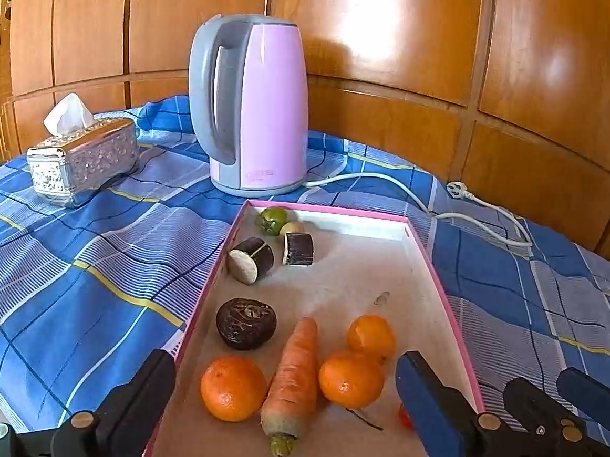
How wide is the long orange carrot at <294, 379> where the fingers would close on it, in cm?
2.8 cm
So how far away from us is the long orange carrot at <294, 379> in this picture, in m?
0.175 m
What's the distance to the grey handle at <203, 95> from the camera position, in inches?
12.0 in
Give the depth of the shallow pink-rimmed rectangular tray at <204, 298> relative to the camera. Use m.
0.229 m
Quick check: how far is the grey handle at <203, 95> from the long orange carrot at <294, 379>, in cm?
29.2 cm
